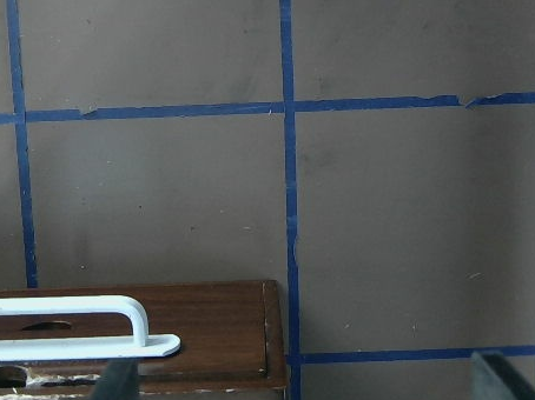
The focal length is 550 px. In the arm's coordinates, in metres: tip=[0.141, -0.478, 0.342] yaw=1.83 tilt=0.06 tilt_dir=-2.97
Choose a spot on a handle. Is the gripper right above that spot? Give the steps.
Handle: pixel (131, 345)
Where the gripper would land: (275, 218)
Offset right in the picture ≈ -0.098 m
Offset up in the picture ≈ -0.061 m
Picture right, in the arm's axes = (cos(yaw), sin(yaw)) = (cos(1.83), sin(1.83)) = (-0.256, 0.967)
Picture up, in the arm's axes = (-sin(yaw), cos(yaw)) = (-0.967, -0.256)
Move = offset right × picture right + offset up × picture up = -0.098 × (-0.256, 0.967) + (-0.061) × (-0.967, -0.256) = (0.084, -0.079) m
New position = tip + move = (0.141, -0.478) + (0.084, -0.079) = (0.225, -0.557) m
Length of the move = √(0.084² + (-0.079)²) = 0.115 m
Lined up (within 0.02 m)? 0.115 ≥ 0.02, so no
